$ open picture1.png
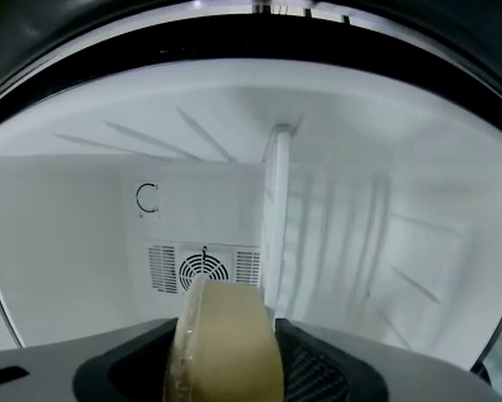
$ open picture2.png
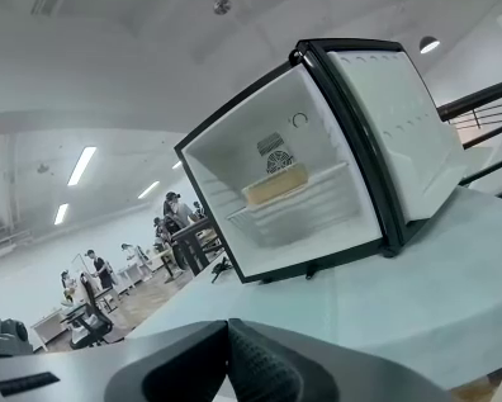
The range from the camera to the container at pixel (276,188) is 43.8cm.
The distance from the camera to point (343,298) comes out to 32.0cm.
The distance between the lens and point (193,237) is 144.8cm.
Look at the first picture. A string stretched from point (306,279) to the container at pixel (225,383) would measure 23.8cm.
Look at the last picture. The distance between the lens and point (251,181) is 68.5cm.
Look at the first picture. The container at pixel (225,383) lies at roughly 6.2cm from the camera.
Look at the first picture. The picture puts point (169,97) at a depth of 6.2cm.
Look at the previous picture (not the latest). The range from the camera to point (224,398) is 5.6cm.
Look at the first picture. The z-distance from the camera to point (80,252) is 17.5cm.
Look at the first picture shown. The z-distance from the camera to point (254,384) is 6.4cm.
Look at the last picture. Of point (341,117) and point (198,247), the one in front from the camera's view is point (341,117).
